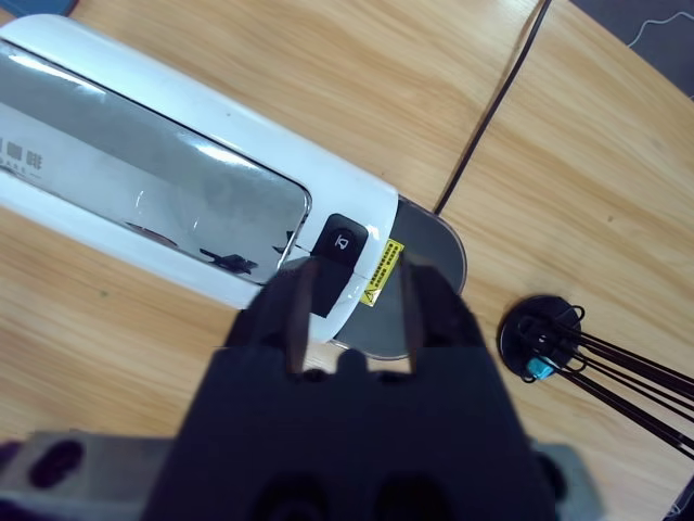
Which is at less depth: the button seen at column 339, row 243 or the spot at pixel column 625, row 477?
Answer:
The button seen at column 339, row 243.
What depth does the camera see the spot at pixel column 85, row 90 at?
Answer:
129 mm.
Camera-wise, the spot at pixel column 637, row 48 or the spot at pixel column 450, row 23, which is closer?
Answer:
The spot at pixel column 450, row 23.
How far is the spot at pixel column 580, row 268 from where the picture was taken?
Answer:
407 mm.
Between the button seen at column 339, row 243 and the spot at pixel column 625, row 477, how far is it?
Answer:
622 mm.
